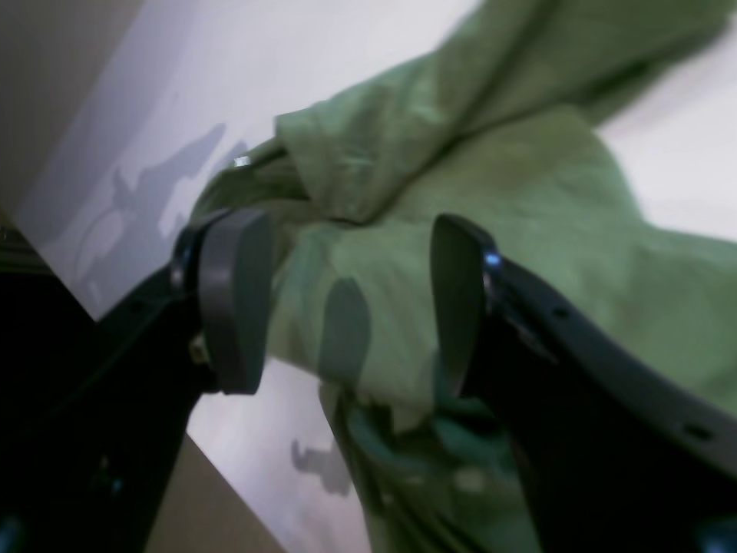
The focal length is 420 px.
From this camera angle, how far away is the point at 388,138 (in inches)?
7.84

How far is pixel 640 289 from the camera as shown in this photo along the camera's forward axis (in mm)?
149

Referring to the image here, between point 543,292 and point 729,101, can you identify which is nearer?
point 543,292

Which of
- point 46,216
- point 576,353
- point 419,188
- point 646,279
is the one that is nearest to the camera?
point 576,353

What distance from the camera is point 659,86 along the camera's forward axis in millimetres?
181

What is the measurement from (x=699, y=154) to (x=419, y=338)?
0.134 meters

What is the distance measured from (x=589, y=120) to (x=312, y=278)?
0.143 metres

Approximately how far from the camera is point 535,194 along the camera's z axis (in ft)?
0.590

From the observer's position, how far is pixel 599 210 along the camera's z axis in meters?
0.169

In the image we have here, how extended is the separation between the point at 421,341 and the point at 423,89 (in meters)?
0.113

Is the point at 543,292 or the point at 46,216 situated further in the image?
the point at 46,216

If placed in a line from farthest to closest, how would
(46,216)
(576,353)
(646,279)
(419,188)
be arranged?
(46,216) > (419,188) > (646,279) > (576,353)

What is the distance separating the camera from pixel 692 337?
0.464 feet

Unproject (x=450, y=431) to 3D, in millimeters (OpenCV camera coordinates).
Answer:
(33, 63, 172)

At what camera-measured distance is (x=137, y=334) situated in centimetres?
6.8

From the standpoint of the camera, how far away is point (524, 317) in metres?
0.079

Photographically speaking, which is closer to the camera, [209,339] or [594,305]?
[209,339]

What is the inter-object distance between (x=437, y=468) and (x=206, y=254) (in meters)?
0.141

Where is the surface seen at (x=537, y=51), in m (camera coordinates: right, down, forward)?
(0.070, -0.094, 0.180)

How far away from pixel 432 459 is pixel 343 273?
9.0cm

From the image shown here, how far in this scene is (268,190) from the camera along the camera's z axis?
0.234 meters

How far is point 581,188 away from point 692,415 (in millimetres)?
137

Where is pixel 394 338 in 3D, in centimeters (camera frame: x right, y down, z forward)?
(1.1, 2.6, 18.1)
